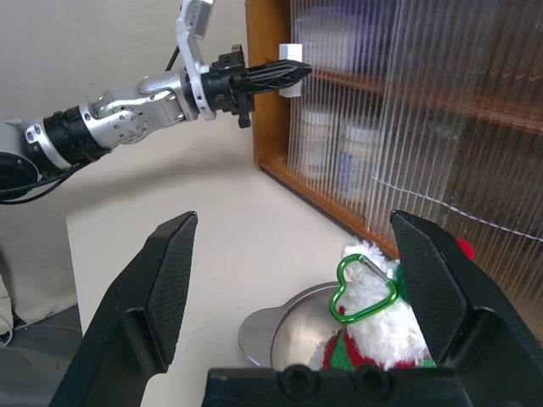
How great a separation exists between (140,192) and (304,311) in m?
0.297

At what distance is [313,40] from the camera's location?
34.1 cm

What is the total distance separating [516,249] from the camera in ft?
0.794

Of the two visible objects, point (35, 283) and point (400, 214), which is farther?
point (35, 283)

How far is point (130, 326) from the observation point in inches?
2.63

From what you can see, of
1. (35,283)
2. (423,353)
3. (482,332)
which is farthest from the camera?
(35,283)

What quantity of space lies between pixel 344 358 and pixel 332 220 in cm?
20.2

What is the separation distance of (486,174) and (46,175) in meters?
0.417

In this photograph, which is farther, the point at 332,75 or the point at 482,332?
the point at 332,75

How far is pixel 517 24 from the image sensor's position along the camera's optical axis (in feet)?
0.665

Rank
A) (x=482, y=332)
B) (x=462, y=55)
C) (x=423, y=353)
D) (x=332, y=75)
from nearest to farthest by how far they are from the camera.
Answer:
(x=482, y=332), (x=423, y=353), (x=462, y=55), (x=332, y=75)

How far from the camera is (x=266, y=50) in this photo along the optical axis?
0.403 meters

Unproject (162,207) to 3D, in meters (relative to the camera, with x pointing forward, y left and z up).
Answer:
(0.431, 0.134, -0.006)

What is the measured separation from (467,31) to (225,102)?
227mm

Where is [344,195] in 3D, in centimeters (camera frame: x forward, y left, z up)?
(36.7, -8.2, 0.8)

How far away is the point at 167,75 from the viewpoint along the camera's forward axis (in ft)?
1.180

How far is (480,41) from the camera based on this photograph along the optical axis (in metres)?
0.219

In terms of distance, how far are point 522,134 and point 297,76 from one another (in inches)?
8.31

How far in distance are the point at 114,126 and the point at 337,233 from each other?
267 millimetres

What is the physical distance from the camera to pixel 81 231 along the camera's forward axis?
378mm

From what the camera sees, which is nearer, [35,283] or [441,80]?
[441,80]

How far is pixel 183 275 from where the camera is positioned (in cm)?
9.2

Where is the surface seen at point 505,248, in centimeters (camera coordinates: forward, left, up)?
(24.7, -17.5, -3.3)
